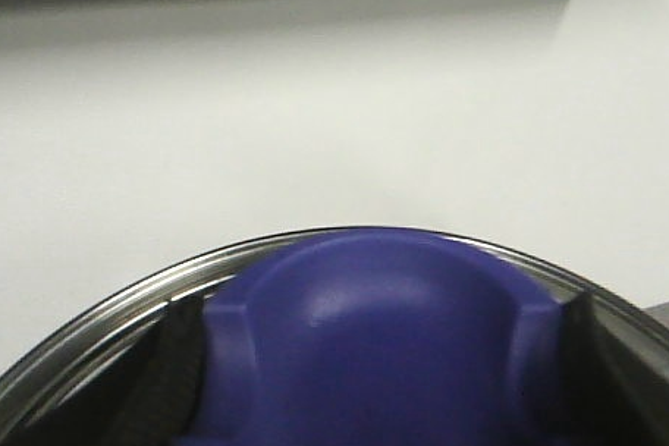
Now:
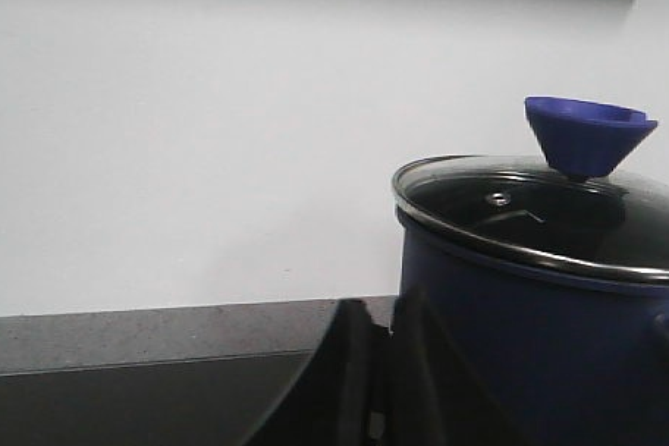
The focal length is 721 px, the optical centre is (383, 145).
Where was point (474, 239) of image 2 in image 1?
out of view
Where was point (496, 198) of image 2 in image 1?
out of view
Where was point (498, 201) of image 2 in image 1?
out of view
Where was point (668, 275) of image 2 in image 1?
out of view
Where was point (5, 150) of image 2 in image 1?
out of view
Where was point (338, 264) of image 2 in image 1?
hidden
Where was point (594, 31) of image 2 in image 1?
[520, 52]
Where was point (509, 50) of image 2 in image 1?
[409, 97]
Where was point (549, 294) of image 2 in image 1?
out of view
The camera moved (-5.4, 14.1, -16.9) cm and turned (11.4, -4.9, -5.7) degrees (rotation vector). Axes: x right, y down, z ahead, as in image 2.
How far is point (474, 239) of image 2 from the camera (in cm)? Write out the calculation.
In image 1: out of view, so can't triangulate
Depth by eye ≈ 27.5 cm
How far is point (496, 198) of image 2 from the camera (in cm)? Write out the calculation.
In image 1: out of view, so can't triangulate
Depth by eye ≈ 30.9 cm
